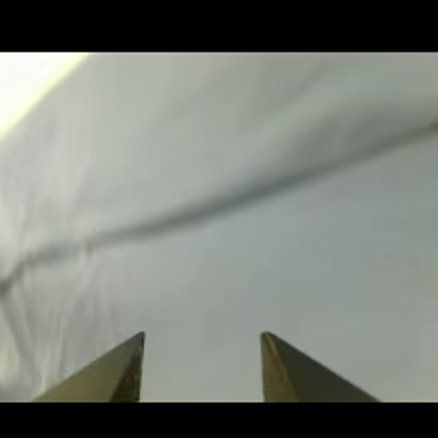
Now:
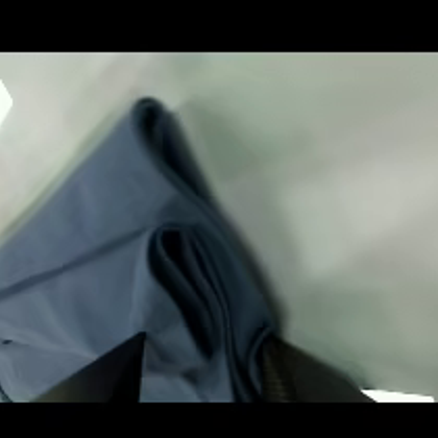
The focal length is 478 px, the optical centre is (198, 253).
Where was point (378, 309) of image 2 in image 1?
out of view
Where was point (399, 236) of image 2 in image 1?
out of view
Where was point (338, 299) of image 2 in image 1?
out of view
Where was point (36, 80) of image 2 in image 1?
out of view
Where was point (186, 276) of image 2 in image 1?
out of view
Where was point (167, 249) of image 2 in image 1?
out of view
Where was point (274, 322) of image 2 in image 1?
out of view
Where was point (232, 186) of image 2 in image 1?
out of view
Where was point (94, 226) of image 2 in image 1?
out of view
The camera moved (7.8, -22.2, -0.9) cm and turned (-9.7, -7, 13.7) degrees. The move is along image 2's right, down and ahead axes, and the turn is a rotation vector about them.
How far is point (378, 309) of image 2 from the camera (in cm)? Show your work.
Same point in image 1: out of view, so can't triangulate
Estimated depth ≈ 13.9 cm
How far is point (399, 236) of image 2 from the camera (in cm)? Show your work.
Same point in image 1: out of view, so can't triangulate
Estimated depth ≈ 12.6 cm
